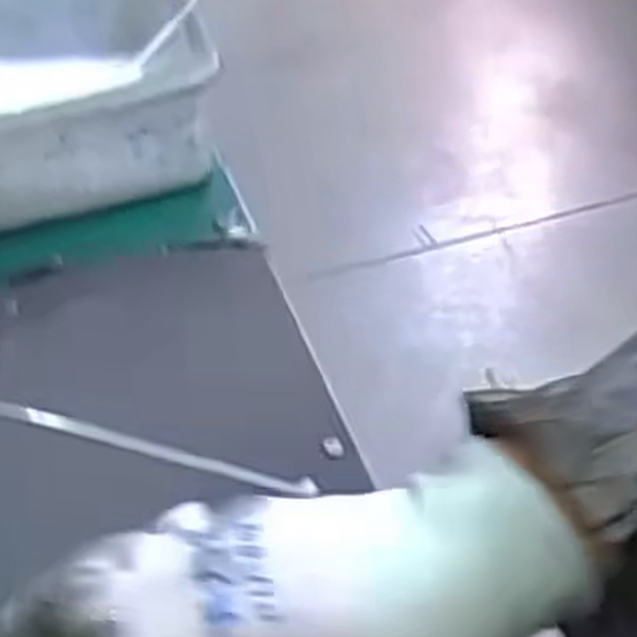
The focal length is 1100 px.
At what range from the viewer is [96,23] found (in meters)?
0.62

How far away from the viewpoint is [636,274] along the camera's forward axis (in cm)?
165.8

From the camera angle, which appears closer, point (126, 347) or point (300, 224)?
point (126, 347)

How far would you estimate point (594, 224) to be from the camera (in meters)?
1.76

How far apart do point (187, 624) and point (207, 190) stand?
1.020ft

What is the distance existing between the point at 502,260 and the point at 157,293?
4.084ft

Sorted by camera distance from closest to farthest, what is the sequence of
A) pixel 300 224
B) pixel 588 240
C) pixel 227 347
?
pixel 227 347 → pixel 588 240 → pixel 300 224

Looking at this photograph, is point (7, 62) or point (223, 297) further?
point (7, 62)

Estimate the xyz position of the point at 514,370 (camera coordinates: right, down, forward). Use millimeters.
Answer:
(262, 71, 1498)

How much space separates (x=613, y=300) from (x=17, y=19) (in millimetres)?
1185

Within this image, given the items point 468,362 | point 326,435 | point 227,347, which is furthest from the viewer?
point 468,362

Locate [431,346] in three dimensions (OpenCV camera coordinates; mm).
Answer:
(159, 40, 1573)

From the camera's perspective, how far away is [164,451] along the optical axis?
427 mm

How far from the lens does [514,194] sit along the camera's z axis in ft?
5.93

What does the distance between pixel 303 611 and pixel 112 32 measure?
1.403 ft

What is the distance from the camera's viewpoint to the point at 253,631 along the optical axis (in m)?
0.29

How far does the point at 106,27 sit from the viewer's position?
0.62 m

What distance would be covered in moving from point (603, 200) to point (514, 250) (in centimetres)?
19.0

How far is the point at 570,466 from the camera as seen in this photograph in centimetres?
30.7

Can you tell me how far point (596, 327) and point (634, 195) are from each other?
319 millimetres

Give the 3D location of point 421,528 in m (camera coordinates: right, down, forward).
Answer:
(0.029, 0.060, 0.312)

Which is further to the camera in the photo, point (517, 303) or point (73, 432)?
point (517, 303)

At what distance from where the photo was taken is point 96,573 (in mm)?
323
